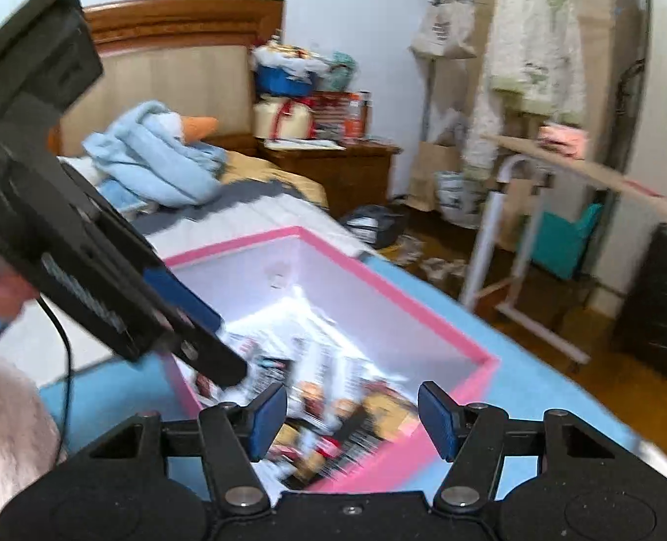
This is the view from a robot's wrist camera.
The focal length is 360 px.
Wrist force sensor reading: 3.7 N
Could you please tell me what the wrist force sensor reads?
3.7 N

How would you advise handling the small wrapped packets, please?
Grip gently to avoid crushing them

Report the depth value at the bed @ (237, 213).
about 76.6 centimeters

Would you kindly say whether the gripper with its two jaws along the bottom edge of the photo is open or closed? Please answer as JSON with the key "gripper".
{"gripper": "open"}

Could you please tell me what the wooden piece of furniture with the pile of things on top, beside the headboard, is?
A nightstand

